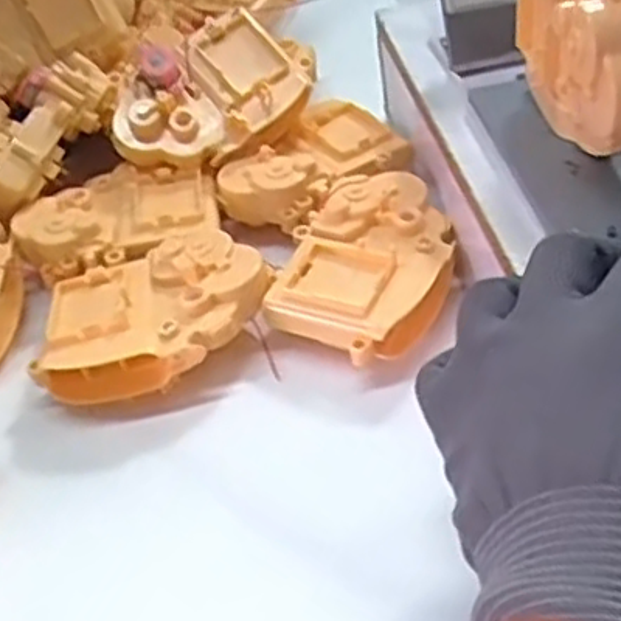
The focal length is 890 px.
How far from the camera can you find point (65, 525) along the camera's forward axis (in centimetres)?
35.4

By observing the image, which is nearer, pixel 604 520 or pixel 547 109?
pixel 604 520

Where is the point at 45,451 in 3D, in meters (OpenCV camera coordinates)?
(-0.110, 0.058, 0.380)

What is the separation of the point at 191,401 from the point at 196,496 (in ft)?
0.160

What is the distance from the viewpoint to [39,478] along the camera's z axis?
370 millimetres

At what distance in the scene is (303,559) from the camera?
0.331m

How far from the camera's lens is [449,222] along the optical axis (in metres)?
0.411

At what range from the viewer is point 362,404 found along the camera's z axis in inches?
14.54

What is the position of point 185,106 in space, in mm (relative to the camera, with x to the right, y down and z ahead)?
(-65, -106, 463)

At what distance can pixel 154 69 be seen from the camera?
0.453 metres

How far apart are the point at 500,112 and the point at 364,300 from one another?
102 mm

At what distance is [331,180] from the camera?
1.453 ft

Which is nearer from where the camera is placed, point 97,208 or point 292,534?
point 292,534

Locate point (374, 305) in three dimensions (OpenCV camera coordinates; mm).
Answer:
(27, -2, 376)

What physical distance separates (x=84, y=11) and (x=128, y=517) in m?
0.290

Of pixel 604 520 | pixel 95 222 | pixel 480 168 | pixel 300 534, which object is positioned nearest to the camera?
pixel 604 520

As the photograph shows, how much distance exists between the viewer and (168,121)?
455mm

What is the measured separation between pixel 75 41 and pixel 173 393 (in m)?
0.228

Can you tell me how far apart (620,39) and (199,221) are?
218 mm

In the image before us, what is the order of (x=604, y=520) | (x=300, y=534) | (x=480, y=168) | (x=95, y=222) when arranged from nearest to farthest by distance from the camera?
1. (x=604, y=520)
2. (x=300, y=534)
3. (x=480, y=168)
4. (x=95, y=222)

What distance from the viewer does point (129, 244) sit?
0.426m

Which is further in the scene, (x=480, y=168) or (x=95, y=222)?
(x=95, y=222)
